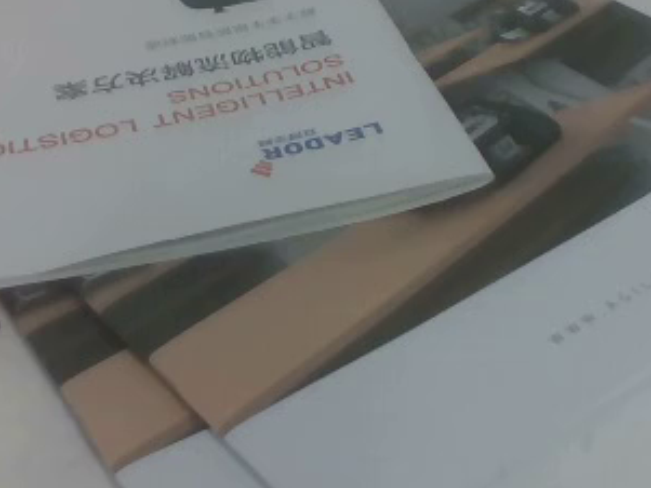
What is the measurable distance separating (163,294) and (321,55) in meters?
0.120

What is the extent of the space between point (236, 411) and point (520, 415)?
6.6 cm

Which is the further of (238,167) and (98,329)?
(238,167)

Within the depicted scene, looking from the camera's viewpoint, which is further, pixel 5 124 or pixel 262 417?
pixel 5 124

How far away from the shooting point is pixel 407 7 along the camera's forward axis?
452mm

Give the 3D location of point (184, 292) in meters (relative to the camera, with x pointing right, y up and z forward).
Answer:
(-0.037, -0.013, 0.343)

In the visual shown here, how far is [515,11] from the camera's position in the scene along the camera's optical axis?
444 millimetres

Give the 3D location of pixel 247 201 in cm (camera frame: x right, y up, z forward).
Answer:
(-2.2, 1.2, 36.6)

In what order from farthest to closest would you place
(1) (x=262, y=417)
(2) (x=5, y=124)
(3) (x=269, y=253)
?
(2) (x=5, y=124) > (3) (x=269, y=253) > (1) (x=262, y=417)

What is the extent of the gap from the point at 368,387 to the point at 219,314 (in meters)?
0.048

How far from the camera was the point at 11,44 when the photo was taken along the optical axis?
44.7cm

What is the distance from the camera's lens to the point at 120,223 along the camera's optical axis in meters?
0.361

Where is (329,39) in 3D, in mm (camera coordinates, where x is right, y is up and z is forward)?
(1, 68, 434)

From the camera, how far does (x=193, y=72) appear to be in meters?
0.425

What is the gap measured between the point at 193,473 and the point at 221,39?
188mm

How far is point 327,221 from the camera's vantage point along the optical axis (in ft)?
1.188

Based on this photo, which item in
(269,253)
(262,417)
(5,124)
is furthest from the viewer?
(5,124)

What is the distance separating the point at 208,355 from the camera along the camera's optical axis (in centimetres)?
32.3

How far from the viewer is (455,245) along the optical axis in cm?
35.0

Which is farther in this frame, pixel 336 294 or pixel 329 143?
pixel 329 143

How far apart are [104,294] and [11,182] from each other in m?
0.059

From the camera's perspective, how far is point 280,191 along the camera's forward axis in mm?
369

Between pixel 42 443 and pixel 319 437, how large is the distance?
66mm
